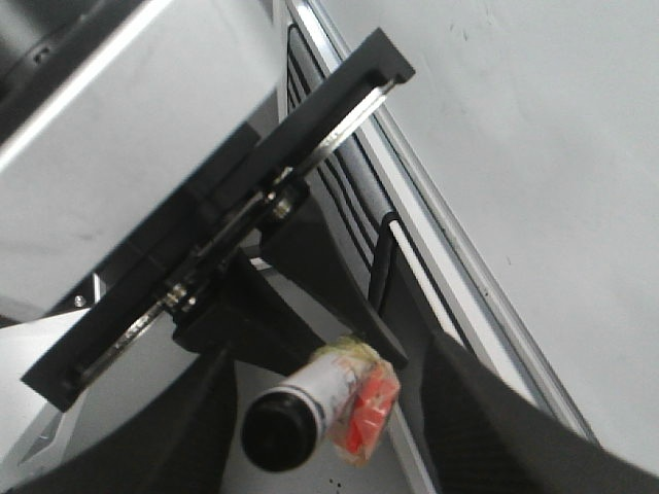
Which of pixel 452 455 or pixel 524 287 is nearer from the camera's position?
pixel 452 455

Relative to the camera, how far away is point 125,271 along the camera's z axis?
15.2 cm

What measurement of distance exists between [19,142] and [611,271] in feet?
0.814

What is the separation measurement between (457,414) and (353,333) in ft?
0.261

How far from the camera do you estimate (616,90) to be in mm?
219

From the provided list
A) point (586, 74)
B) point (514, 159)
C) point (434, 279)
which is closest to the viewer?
point (586, 74)

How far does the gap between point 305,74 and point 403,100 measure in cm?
35.2

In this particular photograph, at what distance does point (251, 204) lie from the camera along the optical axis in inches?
5.88

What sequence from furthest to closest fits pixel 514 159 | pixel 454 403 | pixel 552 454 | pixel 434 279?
pixel 434 279, pixel 514 159, pixel 454 403, pixel 552 454

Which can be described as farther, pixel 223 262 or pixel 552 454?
pixel 223 262

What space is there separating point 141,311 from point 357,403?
73 mm

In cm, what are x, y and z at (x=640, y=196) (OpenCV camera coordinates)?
(13.2, -1.7, 21.7)

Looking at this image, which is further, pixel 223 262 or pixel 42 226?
pixel 223 262

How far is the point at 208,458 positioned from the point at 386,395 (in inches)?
2.94

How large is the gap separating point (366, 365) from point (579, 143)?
0.549 feet

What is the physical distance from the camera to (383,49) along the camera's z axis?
5.90 inches

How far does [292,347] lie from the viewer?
0.557 ft

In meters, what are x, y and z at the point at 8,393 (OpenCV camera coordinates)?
(-0.239, 0.116, 0.373)

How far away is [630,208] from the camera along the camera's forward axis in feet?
0.735

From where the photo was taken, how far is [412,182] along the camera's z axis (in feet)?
1.516

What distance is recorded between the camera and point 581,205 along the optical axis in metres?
0.252

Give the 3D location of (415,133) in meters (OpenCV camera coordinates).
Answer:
(0.068, -0.085, 0.418)

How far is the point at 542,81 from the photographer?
0.261m
